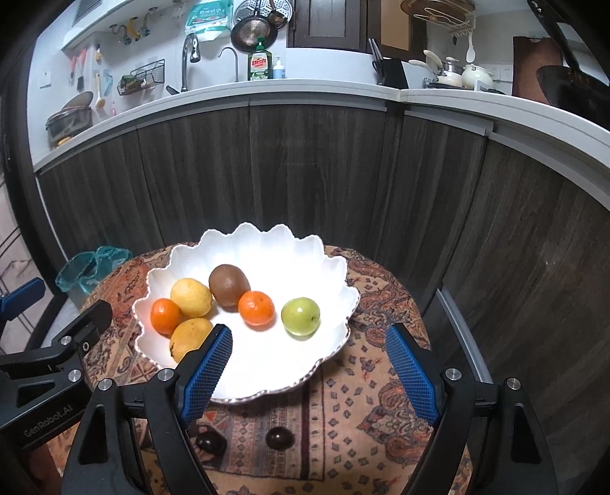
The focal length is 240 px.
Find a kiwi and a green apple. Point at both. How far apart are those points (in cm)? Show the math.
Kiwi: pixel (227, 282), depth ≈ 30.1 cm
Green apple: pixel (301, 312), depth ≈ 27.2 cm
Offset in the image plane ≈ 10.4 cm
Depth offset = 30.1 - 27.2 = 2.9 cm
Distance = √(offset in the image plane² + depth offset²) = √(10.4² + 2.9²) = 10.8 cm
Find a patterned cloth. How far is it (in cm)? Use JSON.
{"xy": [361, 439], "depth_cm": 18.9}
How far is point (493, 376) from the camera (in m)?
0.259
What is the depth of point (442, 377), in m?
0.068
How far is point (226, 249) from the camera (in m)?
0.377
